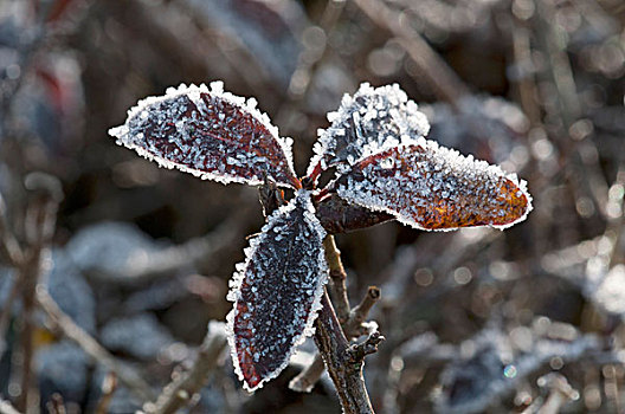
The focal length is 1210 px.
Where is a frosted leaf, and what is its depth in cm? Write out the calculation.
Position in the image: (436, 188)
Edge pixels: (339, 176), (530, 202)
Size in the image = sqrt((530 - 339)^2 + (202 - 176)^2) = 193 px
Actual size: about 2.7 cm
Distance = focal length * actual size / size in the image = 1210 * 2.7 / 193 = 16.9 cm
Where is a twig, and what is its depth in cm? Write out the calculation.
Position in the image: (92, 345)
Edge pixels: (36, 295), (153, 399)
Size in the image = sqrt((153 - 36)^2 + (399 - 295)^2) = 157 px
Actual size: about 3.6 cm
Distance = focal length * actual size / size in the image = 1210 * 3.6 / 157 = 27.7 cm
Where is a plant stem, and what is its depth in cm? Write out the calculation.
Position in the image: (336, 278)
Edge pixels: (329, 235), (345, 322)
Size in the image = sqrt((345 - 329)^2 + (322 - 235)^2) = 88 px
Actual size: about 1.4 cm
Distance = focal length * actual size / size in the image = 1210 * 1.4 / 88 = 19.2 cm
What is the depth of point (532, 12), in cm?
36.7
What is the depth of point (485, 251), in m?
0.338
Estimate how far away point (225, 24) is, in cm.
37.6
